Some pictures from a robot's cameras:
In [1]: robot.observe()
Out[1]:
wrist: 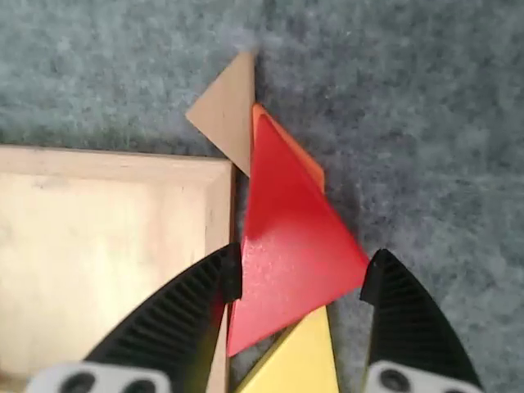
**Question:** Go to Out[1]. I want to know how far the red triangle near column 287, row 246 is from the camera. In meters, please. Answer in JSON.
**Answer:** {"answer_m": 0.136}

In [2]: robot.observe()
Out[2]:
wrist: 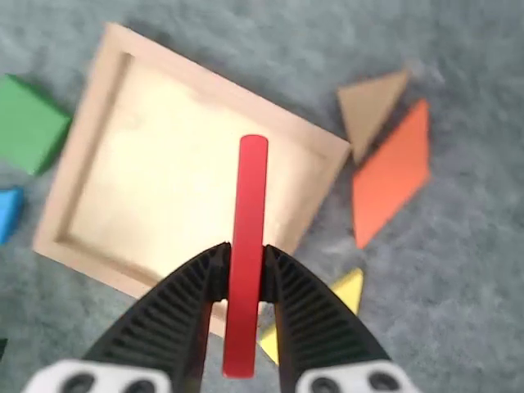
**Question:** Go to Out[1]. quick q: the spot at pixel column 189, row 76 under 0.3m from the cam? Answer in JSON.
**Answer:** {"answer": true}

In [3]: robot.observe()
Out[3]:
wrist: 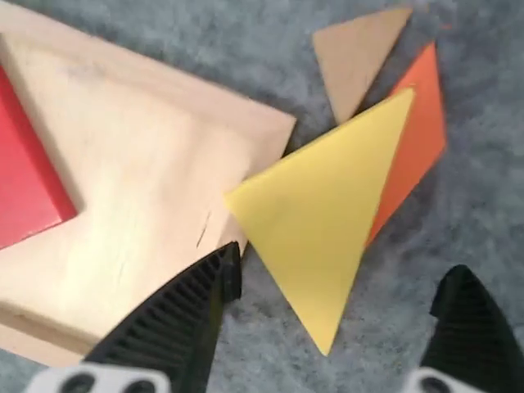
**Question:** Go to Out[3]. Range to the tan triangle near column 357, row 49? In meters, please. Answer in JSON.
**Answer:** {"answer_m": 0.123}

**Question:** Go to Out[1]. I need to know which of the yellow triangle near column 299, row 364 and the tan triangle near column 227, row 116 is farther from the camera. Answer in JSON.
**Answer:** {"answer": "yellow triangle"}

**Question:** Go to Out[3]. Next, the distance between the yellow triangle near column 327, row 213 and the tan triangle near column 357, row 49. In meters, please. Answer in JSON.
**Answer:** {"answer_m": 0.055}

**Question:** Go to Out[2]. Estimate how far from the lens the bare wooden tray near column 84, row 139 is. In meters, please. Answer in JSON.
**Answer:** {"answer_m": 0.182}

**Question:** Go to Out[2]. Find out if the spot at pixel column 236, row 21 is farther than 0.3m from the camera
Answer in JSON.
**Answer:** {"answer": false}

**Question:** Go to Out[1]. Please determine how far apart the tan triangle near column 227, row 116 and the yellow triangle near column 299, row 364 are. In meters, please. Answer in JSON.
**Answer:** {"answer_m": 0.105}

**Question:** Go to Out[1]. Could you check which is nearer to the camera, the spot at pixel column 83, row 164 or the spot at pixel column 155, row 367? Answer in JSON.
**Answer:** {"answer": "spot at pixel column 155, row 367"}

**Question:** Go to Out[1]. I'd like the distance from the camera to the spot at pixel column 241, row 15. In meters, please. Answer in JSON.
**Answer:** {"answer_m": 0.135}

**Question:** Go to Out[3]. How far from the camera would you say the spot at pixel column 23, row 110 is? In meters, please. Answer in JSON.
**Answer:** {"answer_m": 0.134}

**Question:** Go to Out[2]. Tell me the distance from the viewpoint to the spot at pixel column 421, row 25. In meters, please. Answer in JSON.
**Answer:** {"answer_m": 0.171}

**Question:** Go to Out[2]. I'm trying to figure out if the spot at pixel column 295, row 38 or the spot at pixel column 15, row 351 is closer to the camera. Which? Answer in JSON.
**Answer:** {"answer": "spot at pixel column 295, row 38"}

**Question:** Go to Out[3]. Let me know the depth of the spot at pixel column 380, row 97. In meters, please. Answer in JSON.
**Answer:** {"answer_m": 0.133}

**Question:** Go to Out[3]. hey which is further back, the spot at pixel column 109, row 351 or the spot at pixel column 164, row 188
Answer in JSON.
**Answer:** {"answer": "spot at pixel column 164, row 188"}

